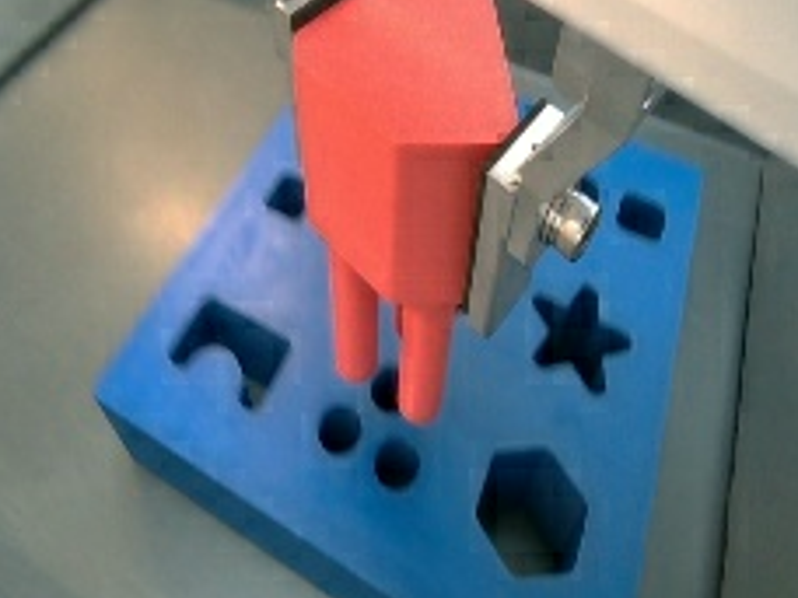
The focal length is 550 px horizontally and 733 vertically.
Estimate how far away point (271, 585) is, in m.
0.253
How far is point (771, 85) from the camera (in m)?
0.062
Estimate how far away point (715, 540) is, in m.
0.257
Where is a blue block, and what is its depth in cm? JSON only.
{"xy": [449, 533], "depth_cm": 21.2}
